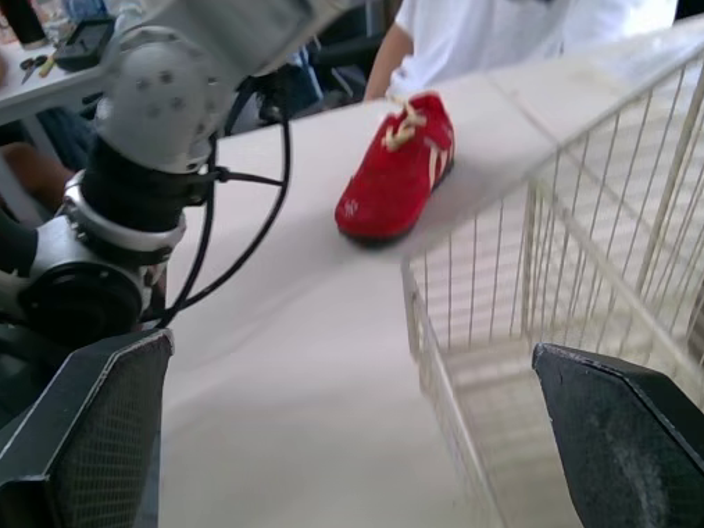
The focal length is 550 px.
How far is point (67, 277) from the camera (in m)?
0.281
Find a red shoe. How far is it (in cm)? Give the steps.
Location: (410, 157)
Edges: (369, 151), (432, 191)
Span in the image = √((432 - 369)² + (191 - 151)²) = 75 px
True span ≈ 6.4 cm
Depth = focal length · true span / span in the image = 550 · 6.4 / 75 = 46.9 cm
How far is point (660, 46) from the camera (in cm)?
56.0
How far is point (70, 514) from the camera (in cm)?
6.3
